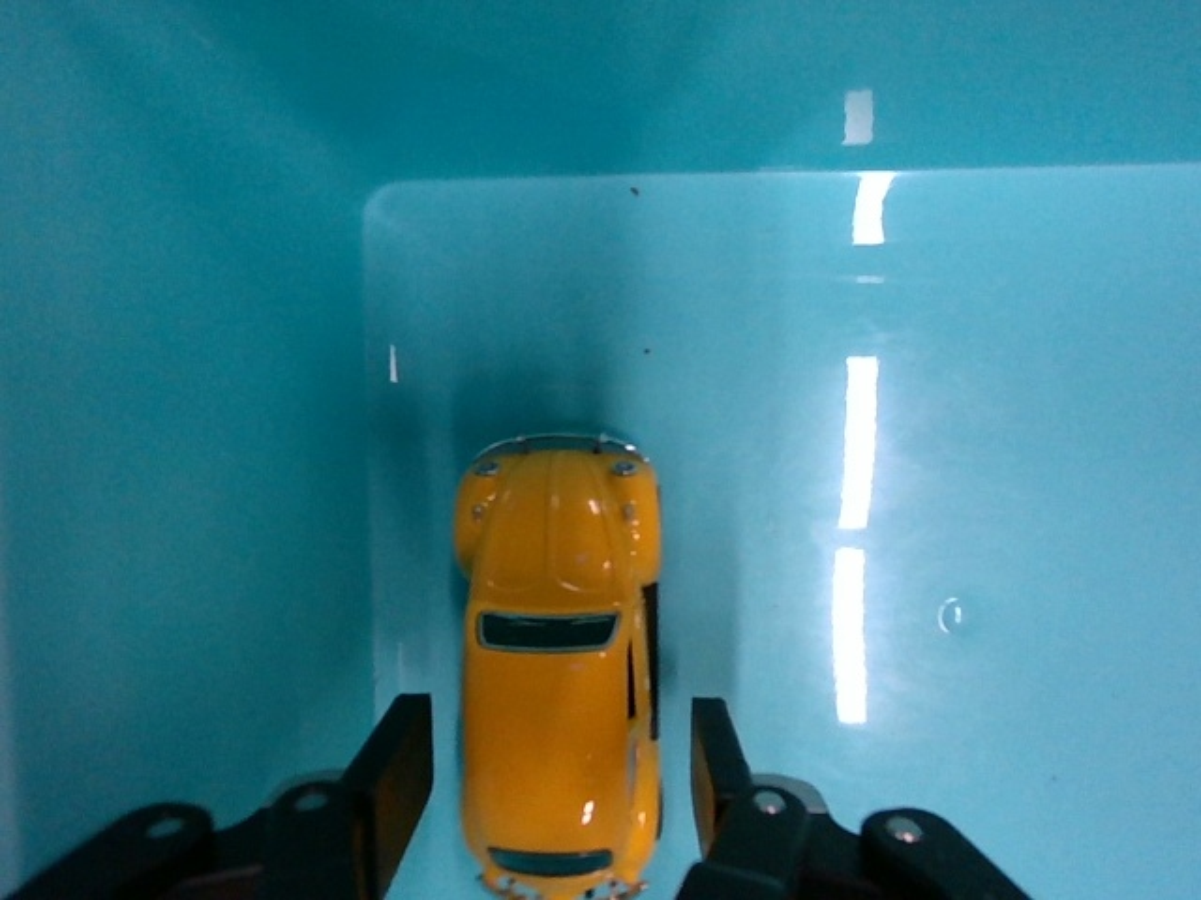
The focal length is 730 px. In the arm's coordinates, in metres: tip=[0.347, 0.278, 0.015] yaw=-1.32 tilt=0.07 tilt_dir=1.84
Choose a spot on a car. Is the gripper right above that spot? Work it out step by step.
Car: pixel (558, 640)
Spot straight below the gripper: (560, 732)
Offset right in the picture ≈ 0.003 m
Offset up in the picture ≈ 0.028 m
Picture right, in the arm's axes = (cos(yaw), sin(yaw)) = (cos(-1.32), sin(-1.32)) = (0.248, -0.969)
Picture up, in the arm's axes = (-sin(yaw), cos(yaw)) = (0.969, 0.248)
Move = offset right × picture right + offset up × picture up = 0.003 × (0.248, -0.969) + 0.028 × (0.969, 0.248) = (0.028, 0.004) m
Target = tip + move = (0.347, 0.278) + (0.028, 0.004) = (0.375, 0.282) m
Distance to move = √(0.028² + 0.004²) = 0.028 m
Lined up (within 0.02 m)? 0.028 ≥ 0.02, so no
